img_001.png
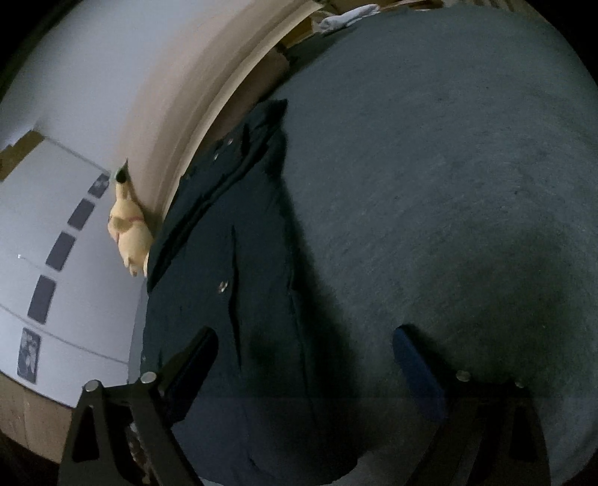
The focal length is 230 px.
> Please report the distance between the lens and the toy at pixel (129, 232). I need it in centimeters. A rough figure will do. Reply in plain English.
From the lens, the toy at pixel (129, 232) is about 63 cm away.
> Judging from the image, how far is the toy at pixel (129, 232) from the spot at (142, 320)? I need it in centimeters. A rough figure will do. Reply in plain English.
A string stretched from the toy at pixel (129, 232) to the spot at (142, 320) would measure 35 cm.
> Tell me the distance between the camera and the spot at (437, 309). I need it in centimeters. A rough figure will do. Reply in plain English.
The depth of the spot at (437, 309) is 9 cm.
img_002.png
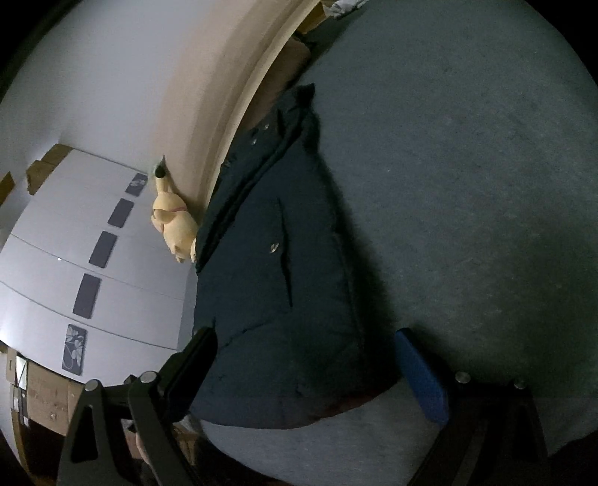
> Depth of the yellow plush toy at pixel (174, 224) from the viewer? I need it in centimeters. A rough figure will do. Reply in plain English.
The yellow plush toy at pixel (174, 224) appears at a camera distance of 76 cm.
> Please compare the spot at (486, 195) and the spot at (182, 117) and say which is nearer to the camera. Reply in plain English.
Of the two, the spot at (486, 195) and the spot at (182, 117), the one nearest the camera is the spot at (486, 195).
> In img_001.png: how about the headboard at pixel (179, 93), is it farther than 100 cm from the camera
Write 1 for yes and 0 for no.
0
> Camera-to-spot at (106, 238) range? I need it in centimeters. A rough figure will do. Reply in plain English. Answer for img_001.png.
In camera coordinates, the spot at (106, 238) has a depth of 125 cm.
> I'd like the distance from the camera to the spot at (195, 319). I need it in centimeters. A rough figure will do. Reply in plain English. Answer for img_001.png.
The spot at (195, 319) sits 21 cm from the camera.
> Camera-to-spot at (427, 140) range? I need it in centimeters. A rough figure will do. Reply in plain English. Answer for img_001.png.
The estimated depth of the spot at (427, 140) from the camera is 13 cm.
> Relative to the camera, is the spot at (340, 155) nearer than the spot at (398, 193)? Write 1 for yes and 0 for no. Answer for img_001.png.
0
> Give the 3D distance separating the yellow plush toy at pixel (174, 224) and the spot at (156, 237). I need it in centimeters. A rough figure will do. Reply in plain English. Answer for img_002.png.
From the yellow plush toy at pixel (174, 224) to the spot at (156, 237) it is 104 cm.
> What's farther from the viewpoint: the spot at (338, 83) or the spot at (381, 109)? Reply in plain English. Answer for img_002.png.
Comparing the spot at (381, 109) and the spot at (338, 83), the more distant object is the spot at (338, 83).
